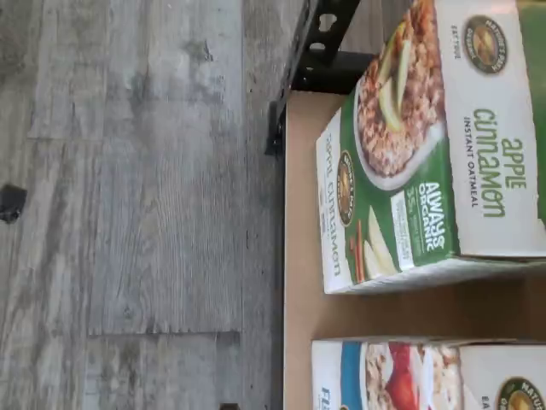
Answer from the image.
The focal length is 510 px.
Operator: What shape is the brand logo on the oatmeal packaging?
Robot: The brand logo is oval, nearly round.
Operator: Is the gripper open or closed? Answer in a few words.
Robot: Can't tell, it's not clearly visible.
Operator: Please tell me whether the green apple cinnamon box at pixel x=409, y=153 or the spot at pixel x=299, y=213 is farther from the camera.
Robot: The spot at pixel x=299, y=213
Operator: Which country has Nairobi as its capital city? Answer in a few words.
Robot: Kenya
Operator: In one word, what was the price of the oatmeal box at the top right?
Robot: Unknown
